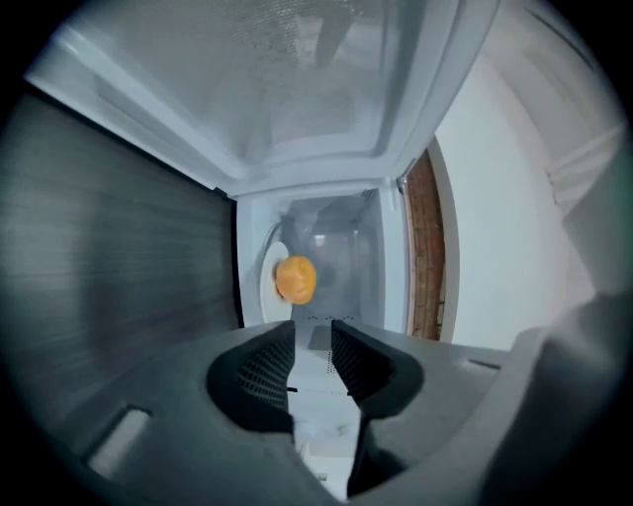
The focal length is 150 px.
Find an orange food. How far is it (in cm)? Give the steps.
Location: (295, 277)
Edges: (275, 280), (316, 280)
Apparent size = 316 − 275 = 41 px
Actual size ≈ 6.3 cm
Depth = focal length × actual size ÷ apparent size = 150 × 6.3 ÷ 41 = 23.0 cm
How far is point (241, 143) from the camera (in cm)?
11.7
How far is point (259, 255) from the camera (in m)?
0.224
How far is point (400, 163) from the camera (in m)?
0.138
